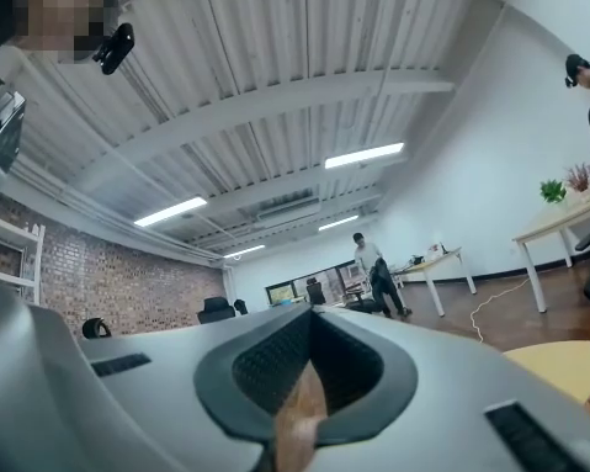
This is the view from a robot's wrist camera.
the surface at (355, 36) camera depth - 111cm
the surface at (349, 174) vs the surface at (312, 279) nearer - the surface at (349, 174)
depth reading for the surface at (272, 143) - 236cm
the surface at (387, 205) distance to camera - 457cm
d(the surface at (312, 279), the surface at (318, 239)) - 116cm
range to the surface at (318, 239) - 531cm
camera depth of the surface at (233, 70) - 128cm
